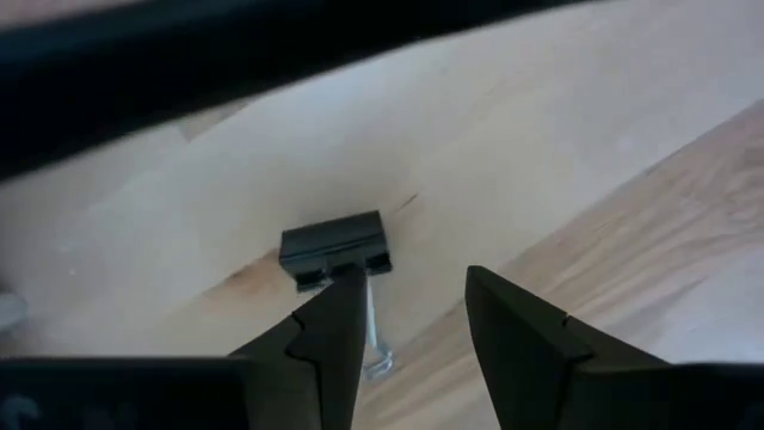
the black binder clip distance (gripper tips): 28 mm
